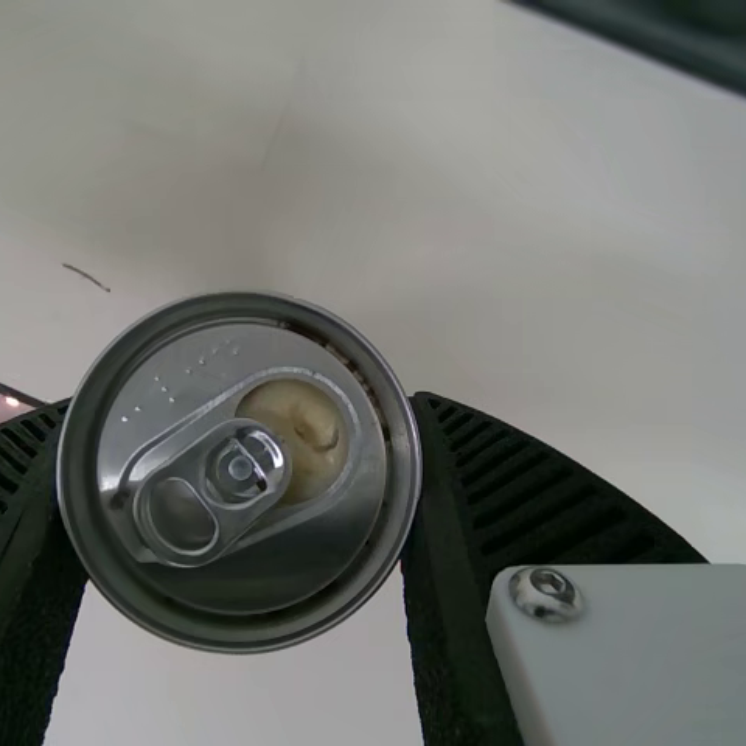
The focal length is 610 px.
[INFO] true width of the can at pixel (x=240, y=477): 5.4 centimeters.
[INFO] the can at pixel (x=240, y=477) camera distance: 8.9 centimeters.
